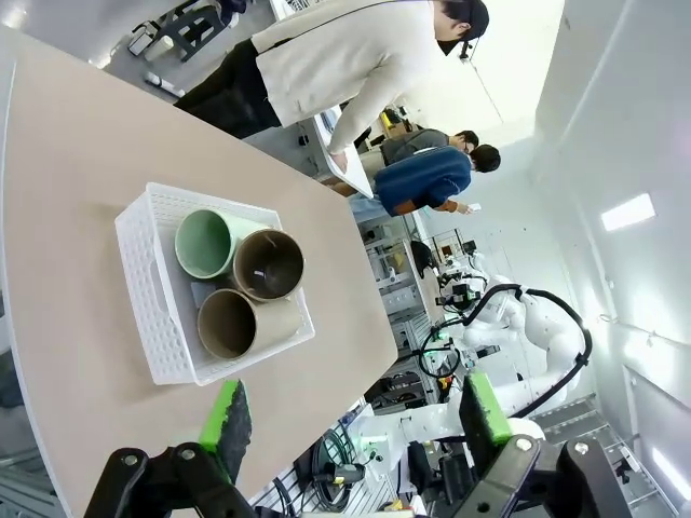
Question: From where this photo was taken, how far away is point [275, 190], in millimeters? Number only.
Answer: 821

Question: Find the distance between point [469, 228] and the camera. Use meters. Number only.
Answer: 4.738

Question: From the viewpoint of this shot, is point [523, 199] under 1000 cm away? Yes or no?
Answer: yes

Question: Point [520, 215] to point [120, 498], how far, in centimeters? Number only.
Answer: 509.2

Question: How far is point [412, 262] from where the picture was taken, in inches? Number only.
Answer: 101.4

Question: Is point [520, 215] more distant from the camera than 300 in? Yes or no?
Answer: no

